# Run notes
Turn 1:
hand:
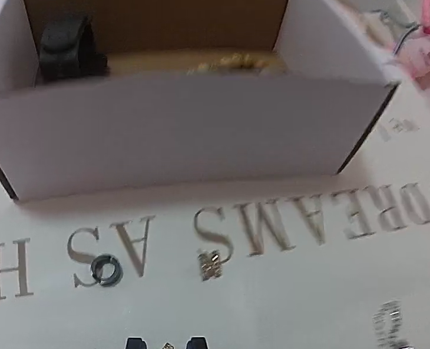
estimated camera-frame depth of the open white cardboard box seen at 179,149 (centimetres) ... 16
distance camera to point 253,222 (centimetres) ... 17
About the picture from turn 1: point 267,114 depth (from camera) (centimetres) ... 15
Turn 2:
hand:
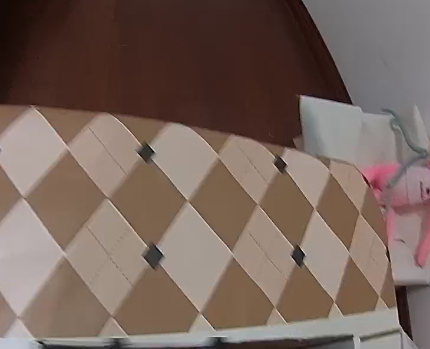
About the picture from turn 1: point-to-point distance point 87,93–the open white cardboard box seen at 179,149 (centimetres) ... 5
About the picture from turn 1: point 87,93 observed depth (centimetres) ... 12
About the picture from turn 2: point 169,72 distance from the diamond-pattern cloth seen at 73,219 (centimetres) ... 83
